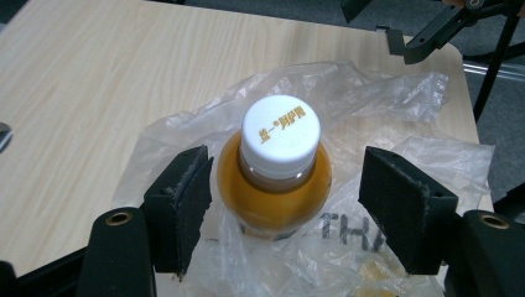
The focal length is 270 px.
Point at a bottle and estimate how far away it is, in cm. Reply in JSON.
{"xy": [274, 170], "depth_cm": 9.8}
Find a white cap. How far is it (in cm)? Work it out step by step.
Position in the image: (281, 126)
Edges: (269, 177), (289, 97)
Size in pixels = √((289 − 269)² + (177 − 97)²) = 82 px
True size ≈ 3.1 cm
Depth = focal length × true size ÷ size in pixels = 270 × 3.1 ÷ 82 = 10.2 cm
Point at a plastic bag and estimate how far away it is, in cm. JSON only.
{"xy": [377, 108], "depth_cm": 27.4}
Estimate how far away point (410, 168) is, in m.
0.079
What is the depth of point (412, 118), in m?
0.275
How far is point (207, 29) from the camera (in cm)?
36.2
